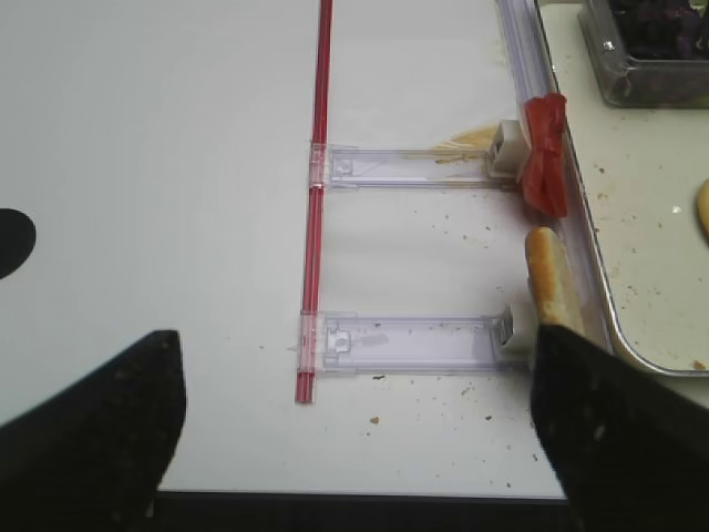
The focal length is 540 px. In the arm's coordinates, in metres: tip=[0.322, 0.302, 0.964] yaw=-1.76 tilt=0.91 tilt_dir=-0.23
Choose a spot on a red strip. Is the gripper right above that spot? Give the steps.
Red strip: at (314, 244)
Spot straight below the gripper: (338, 482)
Gap right in the picture ~ -0.018 m
Gap up in the picture ~ 0.151 m
Picture right, in the arm's axes = (cos(yaw), sin(yaw)) = (cos(-1.76), sin(-1.76)) = (-0.188, -0.982)
Picture up, in the arm's axes = (-sin(yaw), cos(yaw)) = (0.982, -0.188)
Move = gap right * picture right + gap up * picture up = -0.018 * (-0.188, -0.982) + 0.151 * (0.982, -0.188) = (0.152, -0.011) m
New position = tip + move = (0.322, 0.302) + (0.152, -0.011) = (0.474, 0.291) m
Length of the move = sqrt(0.152**2 + (-0.011)**2) = 0.152 m
Lined up (within 0.02 m)? 0.152 >= 0.02, so no
